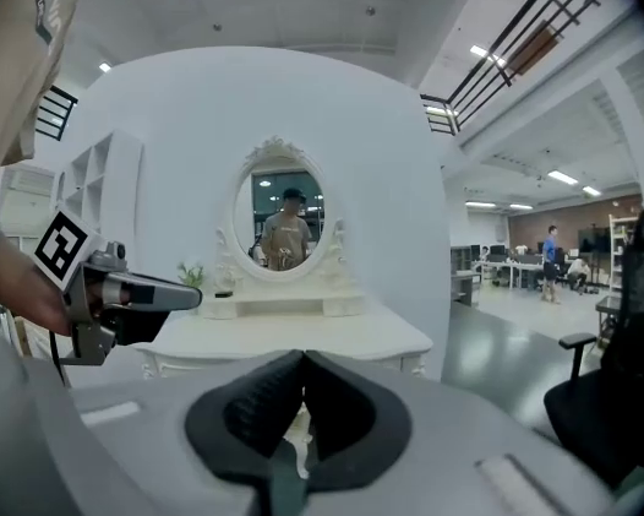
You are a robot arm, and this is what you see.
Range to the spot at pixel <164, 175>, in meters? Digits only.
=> 0.869
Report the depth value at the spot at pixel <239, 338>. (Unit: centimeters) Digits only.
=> 56.1
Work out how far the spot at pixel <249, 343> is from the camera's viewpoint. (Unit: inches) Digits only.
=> 21.0
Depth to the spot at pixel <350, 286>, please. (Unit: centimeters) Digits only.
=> 89.1
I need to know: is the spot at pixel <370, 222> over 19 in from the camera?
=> yes
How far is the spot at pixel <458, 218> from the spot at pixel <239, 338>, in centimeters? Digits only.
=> 378.3
